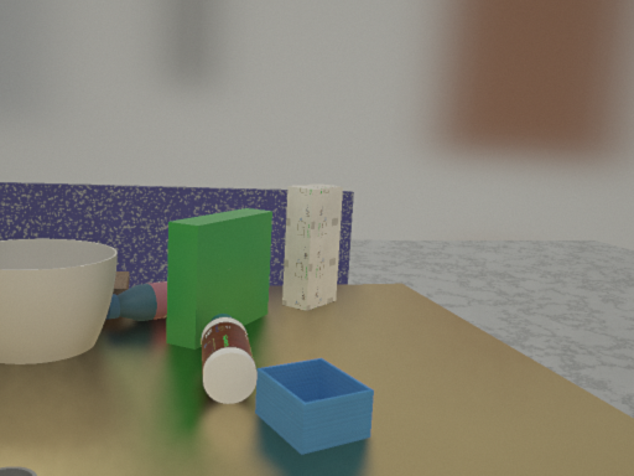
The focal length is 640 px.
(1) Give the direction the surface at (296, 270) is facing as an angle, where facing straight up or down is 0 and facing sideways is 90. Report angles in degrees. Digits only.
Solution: 90
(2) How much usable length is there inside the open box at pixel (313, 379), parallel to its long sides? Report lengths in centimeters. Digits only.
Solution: 7.9
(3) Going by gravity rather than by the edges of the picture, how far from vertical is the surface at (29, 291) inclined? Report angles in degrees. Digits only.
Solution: 5
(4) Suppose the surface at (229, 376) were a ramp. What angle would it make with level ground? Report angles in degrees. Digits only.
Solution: 90
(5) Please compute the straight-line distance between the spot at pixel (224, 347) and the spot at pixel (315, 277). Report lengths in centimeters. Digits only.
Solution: 33.5
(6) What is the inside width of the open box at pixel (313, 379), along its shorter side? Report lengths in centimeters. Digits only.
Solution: 6.3
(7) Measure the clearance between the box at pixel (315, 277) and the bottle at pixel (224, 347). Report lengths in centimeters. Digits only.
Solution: 18.3
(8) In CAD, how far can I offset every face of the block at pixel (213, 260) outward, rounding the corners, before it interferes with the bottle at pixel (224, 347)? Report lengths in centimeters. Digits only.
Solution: 0.7
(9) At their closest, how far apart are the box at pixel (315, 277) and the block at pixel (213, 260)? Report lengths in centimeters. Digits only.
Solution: 5.0
